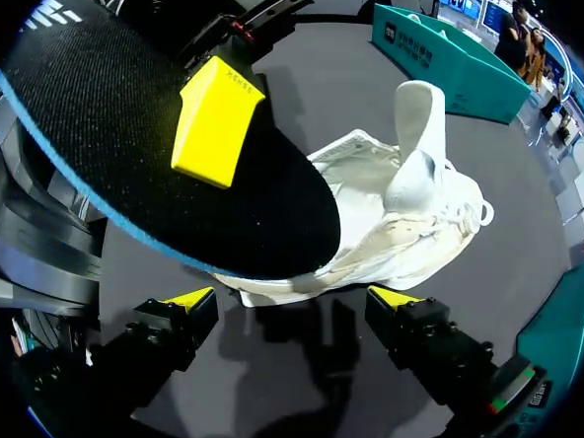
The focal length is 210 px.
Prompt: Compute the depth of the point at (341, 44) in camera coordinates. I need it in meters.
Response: Around 0.412m

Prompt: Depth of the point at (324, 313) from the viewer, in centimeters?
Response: Around 18.4cm

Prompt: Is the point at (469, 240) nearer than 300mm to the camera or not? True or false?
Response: True

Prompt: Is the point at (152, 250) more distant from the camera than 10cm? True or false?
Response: True

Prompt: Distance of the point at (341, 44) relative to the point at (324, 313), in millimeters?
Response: Around 619mm

